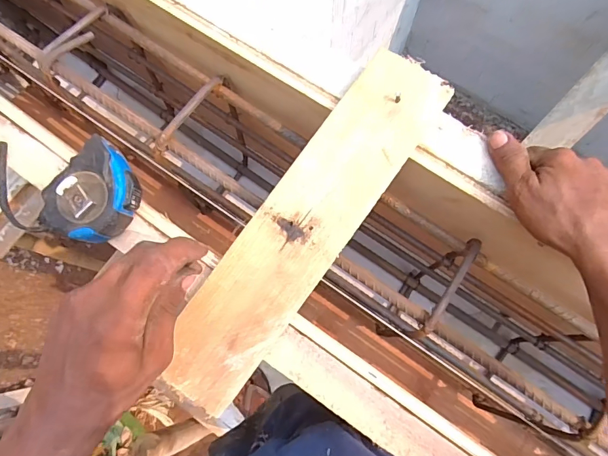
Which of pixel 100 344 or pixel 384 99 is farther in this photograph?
pixel 384 99

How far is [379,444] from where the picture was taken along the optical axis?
1.062ft

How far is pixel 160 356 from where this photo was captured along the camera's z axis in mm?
251

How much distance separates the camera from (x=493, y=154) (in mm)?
348

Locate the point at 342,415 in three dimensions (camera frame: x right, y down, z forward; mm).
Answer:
(31, 150, 329)

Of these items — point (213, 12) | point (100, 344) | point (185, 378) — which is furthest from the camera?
point (213, 12)

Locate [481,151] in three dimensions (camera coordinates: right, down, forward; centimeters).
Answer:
(15.3, -6.6, 35.4)

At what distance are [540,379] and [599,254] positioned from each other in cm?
41.6

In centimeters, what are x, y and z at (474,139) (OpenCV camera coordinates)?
(14.8, -7.7, 35.7)

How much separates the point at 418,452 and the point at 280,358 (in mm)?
130

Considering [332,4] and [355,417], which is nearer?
[355,417]

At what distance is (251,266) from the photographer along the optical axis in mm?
339

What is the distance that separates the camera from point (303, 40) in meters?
1.92

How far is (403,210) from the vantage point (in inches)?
16.16

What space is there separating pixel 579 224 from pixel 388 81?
7.28 inches

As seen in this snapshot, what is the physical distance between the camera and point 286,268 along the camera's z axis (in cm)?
33.6

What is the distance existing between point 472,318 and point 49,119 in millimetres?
773

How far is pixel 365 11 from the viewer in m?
2.43

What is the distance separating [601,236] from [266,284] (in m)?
0.24

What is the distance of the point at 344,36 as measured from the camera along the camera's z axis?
2.37 metres

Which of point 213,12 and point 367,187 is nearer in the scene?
point 367,187

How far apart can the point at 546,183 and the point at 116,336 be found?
310 millimetres

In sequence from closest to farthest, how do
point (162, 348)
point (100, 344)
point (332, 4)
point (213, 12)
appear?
point (100, 344)
point (162, 348)
point (213, 12)
point (332, 4)
